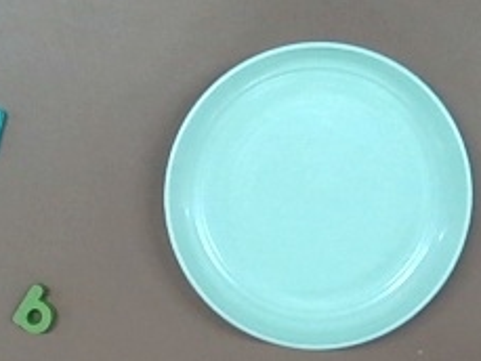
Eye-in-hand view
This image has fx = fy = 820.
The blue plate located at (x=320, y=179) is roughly 0.198 m across.
